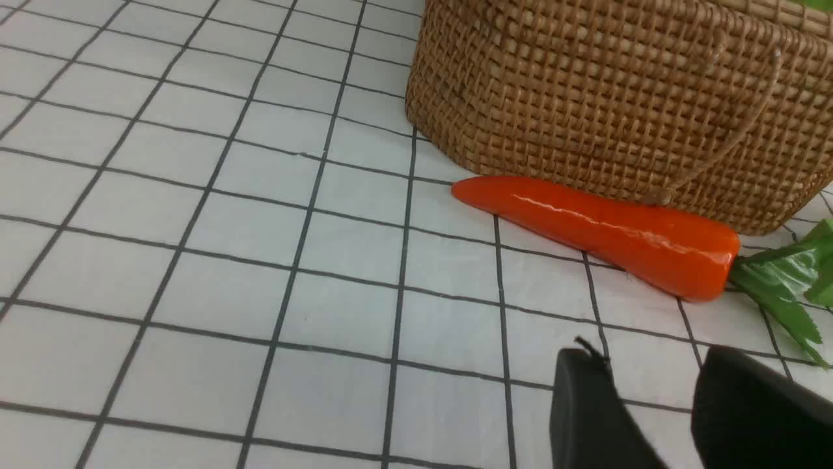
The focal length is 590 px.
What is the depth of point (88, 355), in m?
0.217
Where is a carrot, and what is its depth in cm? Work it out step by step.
Pixel: (606, 230)
Opposite edges: (489, 176), (729, 271)
Size in pixels = sqrt((729 - 489)**2 + (271 - 176)**2) = 258 px
Actual size ~ 12.8 cm
Distance = focal length * actual size / size in pixels = 590 * 12.8 / 258 = 29.3 cm
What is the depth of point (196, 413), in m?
0.211
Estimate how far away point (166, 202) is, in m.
0.279
